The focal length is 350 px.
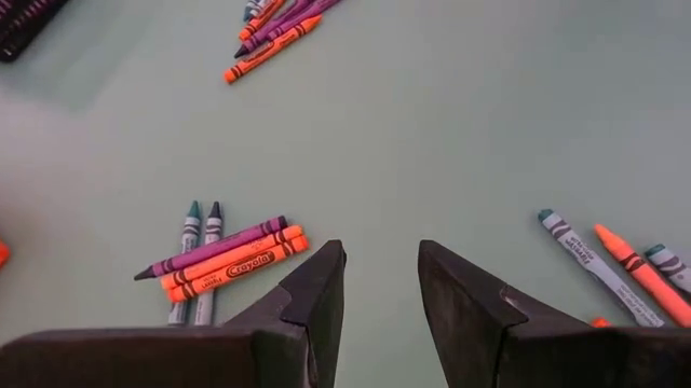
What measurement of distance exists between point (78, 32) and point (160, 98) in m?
0.17

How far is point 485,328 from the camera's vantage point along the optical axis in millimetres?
64

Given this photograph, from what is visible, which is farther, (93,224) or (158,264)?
(93,224)

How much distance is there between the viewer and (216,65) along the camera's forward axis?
0.30 meters

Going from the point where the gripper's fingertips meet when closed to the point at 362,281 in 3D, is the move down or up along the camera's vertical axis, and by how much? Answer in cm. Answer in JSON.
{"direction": "down", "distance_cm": 2.9}

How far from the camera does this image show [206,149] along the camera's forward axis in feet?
0.86

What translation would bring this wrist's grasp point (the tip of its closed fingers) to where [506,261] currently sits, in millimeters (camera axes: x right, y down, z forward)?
(75, 15, 77)

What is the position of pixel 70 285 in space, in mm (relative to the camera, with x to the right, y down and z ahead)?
(-185, 59, 230)

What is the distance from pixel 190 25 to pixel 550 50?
319 millimetres

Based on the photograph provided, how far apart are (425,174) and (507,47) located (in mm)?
121

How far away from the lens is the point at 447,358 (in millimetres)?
83

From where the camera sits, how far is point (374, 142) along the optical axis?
0.24 m

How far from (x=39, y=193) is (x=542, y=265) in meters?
0.36

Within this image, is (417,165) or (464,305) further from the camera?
(417,165)

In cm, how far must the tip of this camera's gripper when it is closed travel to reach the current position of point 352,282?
9.2

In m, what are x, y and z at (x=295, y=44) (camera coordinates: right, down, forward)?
(-0.046, -0.131, 0.298)

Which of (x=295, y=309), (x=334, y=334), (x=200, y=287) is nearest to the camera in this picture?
(x=295, y=309)

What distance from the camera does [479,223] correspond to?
0.20 metres

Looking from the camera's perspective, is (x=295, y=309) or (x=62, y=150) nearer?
(x=295, y=309)

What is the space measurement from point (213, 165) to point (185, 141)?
0.04m

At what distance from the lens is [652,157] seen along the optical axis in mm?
196

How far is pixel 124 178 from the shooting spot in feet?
0.87

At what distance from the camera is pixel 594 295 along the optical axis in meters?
0.17

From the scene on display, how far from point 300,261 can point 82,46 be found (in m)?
0.35

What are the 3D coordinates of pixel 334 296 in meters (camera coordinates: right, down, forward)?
(-0.003, 0.023, 0.081)

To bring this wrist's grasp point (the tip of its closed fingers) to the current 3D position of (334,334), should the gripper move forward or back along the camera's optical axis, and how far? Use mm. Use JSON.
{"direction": "back", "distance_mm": 25}

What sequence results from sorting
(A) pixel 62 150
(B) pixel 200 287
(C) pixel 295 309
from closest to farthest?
(C) pixel 295 309 < (B) pixel 200 287 < (A) pixel 62 150
